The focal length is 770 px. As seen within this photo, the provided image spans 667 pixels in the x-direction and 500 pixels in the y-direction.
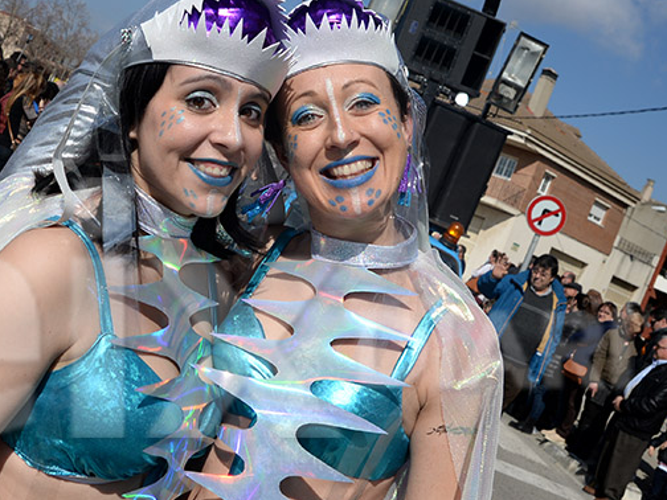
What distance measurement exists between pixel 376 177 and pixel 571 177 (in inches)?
1239

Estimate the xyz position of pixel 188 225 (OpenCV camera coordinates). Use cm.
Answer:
(-31, -5, 163)

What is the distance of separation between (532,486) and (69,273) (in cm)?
673

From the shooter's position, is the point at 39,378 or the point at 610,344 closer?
the point at 39,378

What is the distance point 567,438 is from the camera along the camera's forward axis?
31.2 ft

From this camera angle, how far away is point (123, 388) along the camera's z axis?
1.38m

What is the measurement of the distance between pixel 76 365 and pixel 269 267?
61 centimetres

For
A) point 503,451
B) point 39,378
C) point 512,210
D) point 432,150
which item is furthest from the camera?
point 512,210

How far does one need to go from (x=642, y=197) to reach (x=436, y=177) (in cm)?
3294

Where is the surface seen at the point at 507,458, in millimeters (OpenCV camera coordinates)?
(1681, 2042, 7898)

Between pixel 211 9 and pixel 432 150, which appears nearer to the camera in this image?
pixel 211 9

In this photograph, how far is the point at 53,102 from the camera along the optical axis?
5.73ft

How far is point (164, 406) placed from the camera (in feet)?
4.68

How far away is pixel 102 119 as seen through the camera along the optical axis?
156cm

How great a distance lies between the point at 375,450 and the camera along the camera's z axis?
5.35 ft

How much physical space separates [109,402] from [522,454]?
7.67 m

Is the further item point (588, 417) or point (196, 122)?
point (588, 417)

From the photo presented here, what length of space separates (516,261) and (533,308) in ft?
80.9

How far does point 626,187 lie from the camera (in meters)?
34.4

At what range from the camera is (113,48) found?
1.57 meters

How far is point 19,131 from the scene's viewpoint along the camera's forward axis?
7741mm

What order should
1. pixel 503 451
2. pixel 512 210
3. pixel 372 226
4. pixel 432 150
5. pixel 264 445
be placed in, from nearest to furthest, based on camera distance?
pixel 264 445, pixel 372 226, pixel 432 150, pixel 503 451, pixel 512 210

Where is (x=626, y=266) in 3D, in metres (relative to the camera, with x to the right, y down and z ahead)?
(12.19, 0.66, 34.25)
